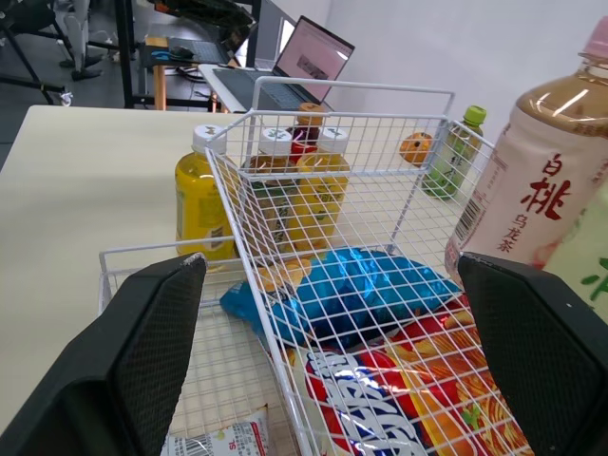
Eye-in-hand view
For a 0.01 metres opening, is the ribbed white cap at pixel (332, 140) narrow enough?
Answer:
no
